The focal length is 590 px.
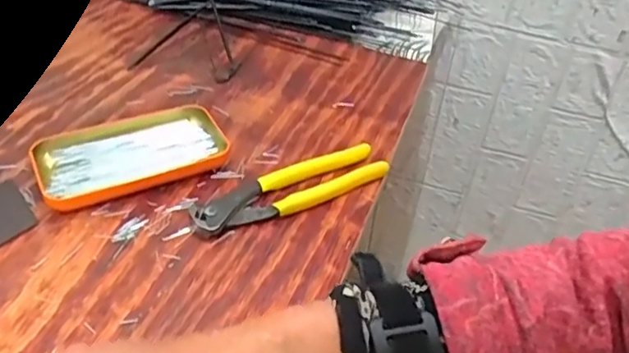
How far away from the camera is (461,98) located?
0.950 m

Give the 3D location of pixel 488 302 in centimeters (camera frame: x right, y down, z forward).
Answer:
(8.6, 6.2, 29.0)

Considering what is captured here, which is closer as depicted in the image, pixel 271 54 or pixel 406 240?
pixel 271 54

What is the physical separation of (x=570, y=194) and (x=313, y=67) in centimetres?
58.4

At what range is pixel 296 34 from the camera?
0.688m

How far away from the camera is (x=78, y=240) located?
1.377ft

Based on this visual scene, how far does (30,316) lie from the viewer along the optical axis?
36.7 centimetres

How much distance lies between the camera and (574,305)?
0.288m

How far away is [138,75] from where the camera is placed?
0.601 meters

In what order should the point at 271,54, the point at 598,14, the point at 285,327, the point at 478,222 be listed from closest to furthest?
1. the point at 285,327
2. the point at 271,54
3. the point at 598,14
4. the point at 478,222

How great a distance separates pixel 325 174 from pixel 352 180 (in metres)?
0.024

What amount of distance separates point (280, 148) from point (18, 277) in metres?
0.231

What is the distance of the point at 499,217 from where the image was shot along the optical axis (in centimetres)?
107.8

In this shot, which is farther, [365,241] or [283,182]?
[365,241]

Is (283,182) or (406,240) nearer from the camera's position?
(283,182)

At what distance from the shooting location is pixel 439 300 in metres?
0.293

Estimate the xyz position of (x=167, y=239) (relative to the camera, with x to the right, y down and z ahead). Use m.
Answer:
(-0.107, 0.046, 0.426)

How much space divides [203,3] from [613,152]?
2.192 ft

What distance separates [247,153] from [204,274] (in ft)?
0.456

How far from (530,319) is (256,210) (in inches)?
8.71

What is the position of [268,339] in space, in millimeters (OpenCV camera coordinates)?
(-22, 76, 272)

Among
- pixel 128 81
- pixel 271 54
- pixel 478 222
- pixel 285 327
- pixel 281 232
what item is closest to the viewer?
pixel 285 327

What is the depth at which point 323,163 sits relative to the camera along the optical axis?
0.484 meters
